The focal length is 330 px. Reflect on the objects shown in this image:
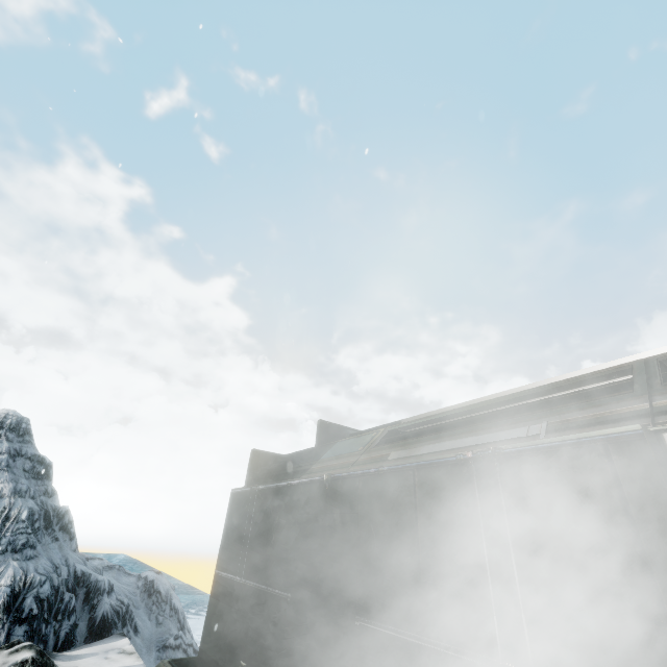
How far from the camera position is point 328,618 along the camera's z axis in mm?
3812

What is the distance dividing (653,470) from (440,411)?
17.6 ft

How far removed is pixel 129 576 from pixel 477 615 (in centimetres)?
1302

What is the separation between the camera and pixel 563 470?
98.7 inches

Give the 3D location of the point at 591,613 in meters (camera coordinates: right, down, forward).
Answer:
(1.63, 1.77, 2.11)

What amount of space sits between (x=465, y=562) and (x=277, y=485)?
3.68 meters

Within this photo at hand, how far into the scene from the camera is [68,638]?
6.72m

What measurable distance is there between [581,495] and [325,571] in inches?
123

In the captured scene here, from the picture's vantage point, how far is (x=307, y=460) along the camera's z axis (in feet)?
22.0

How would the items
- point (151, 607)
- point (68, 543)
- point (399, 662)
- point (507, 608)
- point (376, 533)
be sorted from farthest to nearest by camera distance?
point (151, 607), point (68, 543), point (376, 533), point (399, 662), point (507, 608)

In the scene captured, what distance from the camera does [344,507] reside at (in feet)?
14.0

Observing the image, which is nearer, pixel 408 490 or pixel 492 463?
pixel 492 463

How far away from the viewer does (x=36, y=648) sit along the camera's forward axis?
16.1 ft

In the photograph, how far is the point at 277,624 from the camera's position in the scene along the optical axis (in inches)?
176

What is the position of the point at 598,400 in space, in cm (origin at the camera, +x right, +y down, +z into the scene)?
(244, 62, 307)

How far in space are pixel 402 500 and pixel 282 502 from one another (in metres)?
2.63

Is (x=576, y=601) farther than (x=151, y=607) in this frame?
No

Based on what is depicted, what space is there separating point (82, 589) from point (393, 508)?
338 inches

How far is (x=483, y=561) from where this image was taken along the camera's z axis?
2.73 m

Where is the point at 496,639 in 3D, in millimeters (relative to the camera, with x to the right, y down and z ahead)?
(1205, 2261, 2465)

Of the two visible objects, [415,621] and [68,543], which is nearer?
[415,621]

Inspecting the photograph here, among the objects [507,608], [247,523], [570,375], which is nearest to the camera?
[507,608]

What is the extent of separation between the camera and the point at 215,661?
212 inches
